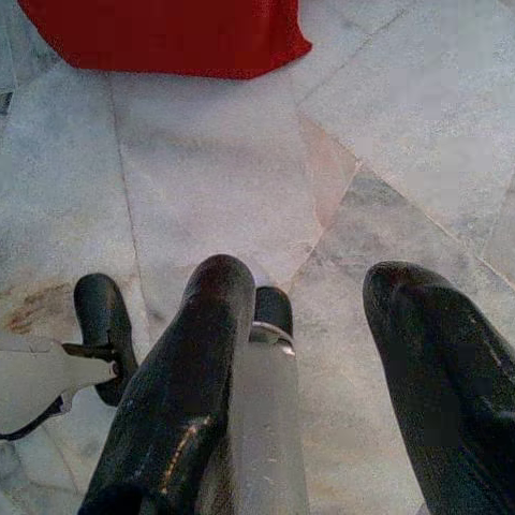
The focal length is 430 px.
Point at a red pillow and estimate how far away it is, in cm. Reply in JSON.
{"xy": [166, 32], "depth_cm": 54.2}
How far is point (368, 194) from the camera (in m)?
0.615
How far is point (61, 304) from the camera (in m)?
0.646
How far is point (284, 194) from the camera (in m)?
0.625
